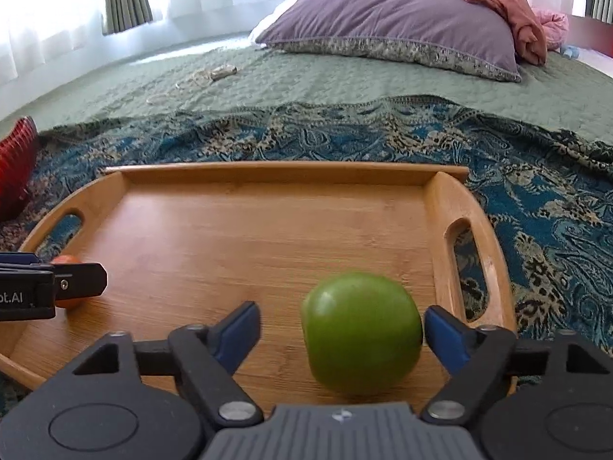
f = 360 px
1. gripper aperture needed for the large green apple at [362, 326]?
4.4 cm
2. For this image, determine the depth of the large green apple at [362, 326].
12.1 cm
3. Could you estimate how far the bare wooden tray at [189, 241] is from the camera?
25.9 cm
